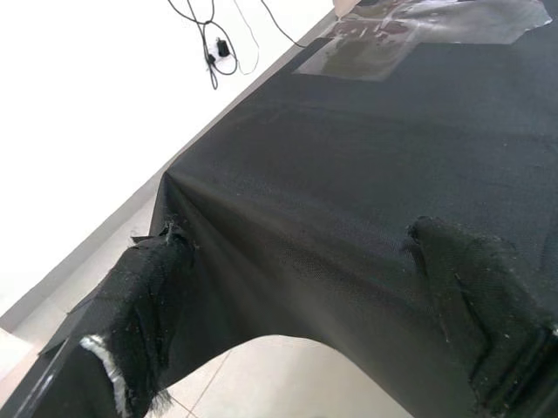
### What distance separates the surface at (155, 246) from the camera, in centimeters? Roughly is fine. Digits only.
8

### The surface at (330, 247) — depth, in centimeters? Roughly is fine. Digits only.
13

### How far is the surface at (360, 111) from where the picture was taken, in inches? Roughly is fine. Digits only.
8

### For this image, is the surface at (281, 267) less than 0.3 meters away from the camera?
Yes.

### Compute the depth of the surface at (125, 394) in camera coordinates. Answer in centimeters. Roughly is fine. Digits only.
6

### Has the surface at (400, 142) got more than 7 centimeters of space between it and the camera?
Yes.

